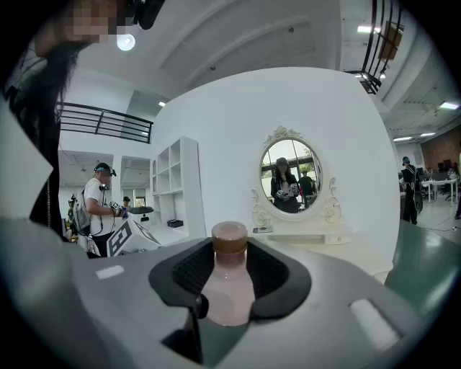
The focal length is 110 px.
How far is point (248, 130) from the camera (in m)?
0.939
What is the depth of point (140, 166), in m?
3.019
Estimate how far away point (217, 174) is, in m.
1.149
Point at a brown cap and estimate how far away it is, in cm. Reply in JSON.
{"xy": [229, 236], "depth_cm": 9.6}
